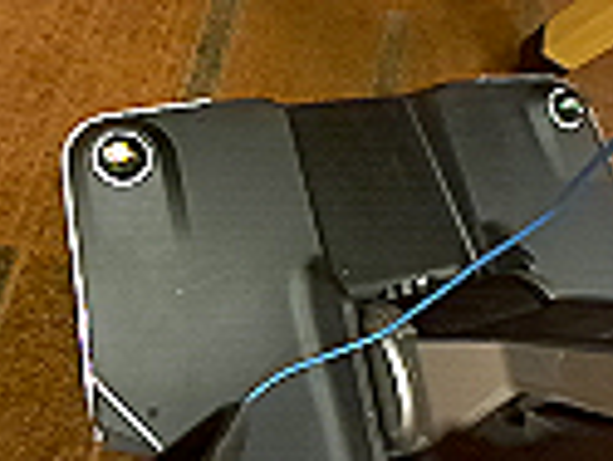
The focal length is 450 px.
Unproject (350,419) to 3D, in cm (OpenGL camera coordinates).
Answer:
(3.8, -16.4, -38.6)

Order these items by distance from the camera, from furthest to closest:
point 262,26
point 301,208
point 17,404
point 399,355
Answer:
point 262,26, point 17,404, point 301,208, point 399,355

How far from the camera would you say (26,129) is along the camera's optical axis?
0.673 m

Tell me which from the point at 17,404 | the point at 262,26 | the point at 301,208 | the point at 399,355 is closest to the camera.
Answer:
the point at 399,355

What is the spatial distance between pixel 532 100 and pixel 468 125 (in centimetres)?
10.9

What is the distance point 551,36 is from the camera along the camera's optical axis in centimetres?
88.3

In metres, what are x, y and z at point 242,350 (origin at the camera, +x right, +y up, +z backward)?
(-0.057, -0.108, -0.398)

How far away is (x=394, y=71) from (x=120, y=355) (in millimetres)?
729

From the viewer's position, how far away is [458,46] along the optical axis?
927mm

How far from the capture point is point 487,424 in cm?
29.4

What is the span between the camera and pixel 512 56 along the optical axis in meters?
0.962

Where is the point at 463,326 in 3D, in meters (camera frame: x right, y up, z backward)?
(0.124, -0.076, -0.350)

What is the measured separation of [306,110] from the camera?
1.726 feet

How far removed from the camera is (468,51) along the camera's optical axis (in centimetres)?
93.2

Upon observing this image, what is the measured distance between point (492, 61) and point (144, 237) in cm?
84.7

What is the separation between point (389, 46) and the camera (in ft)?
2.890

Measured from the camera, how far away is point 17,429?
60.4 cm

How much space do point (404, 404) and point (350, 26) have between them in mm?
745

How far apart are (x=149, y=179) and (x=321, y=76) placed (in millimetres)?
500

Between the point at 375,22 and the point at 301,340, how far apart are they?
714 mm

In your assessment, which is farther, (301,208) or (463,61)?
(463,61)

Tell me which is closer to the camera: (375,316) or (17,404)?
(375,316)

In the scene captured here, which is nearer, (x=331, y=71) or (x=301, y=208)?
(x=301, y=208)
